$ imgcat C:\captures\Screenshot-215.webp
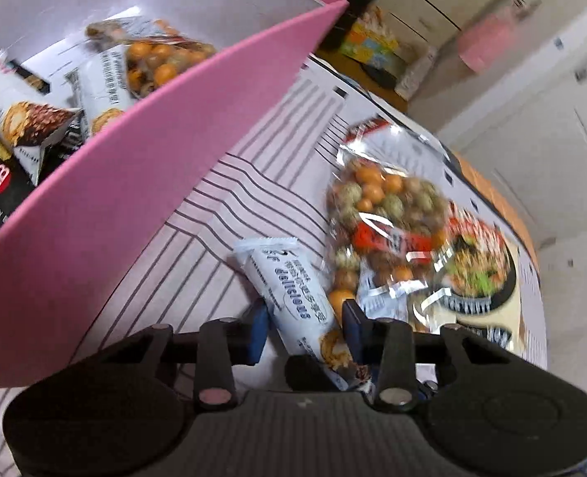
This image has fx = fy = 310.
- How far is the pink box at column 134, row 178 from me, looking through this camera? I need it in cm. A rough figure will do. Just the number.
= 8
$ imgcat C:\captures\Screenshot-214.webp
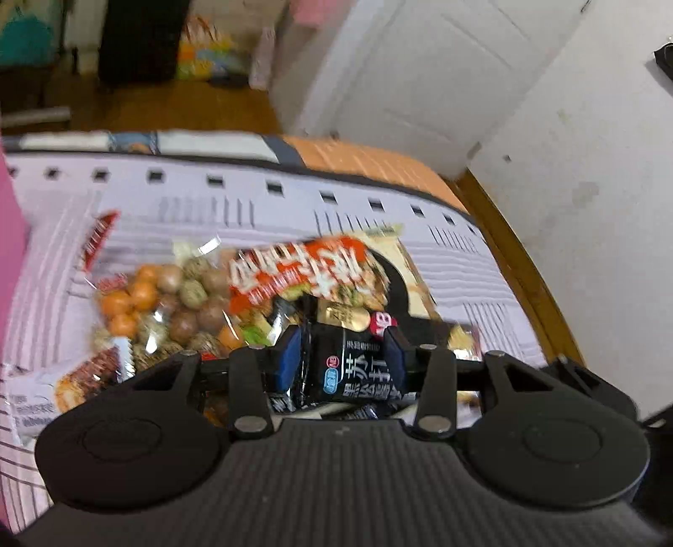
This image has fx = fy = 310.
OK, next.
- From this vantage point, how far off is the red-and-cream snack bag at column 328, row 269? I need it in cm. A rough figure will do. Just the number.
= 19
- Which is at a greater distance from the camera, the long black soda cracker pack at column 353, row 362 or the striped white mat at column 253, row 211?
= striped white mat
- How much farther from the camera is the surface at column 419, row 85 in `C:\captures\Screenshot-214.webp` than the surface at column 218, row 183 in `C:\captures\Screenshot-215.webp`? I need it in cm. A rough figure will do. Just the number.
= 89
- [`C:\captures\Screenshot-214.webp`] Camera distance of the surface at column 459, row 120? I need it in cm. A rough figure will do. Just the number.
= 128
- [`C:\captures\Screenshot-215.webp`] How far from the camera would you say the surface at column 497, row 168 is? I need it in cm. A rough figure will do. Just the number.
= 109
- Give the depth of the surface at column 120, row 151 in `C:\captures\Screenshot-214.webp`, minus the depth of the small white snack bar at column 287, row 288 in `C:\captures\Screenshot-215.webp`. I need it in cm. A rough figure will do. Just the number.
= 9
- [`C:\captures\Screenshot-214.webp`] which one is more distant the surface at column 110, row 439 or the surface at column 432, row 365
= surface at column 432, row 365
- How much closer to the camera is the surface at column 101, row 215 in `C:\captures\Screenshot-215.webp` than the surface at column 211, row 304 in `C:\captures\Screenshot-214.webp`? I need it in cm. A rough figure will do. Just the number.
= 7
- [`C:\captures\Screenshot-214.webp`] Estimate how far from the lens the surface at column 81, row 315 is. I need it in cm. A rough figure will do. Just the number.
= 14
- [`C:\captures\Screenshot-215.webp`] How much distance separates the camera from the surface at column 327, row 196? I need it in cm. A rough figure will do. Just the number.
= 22
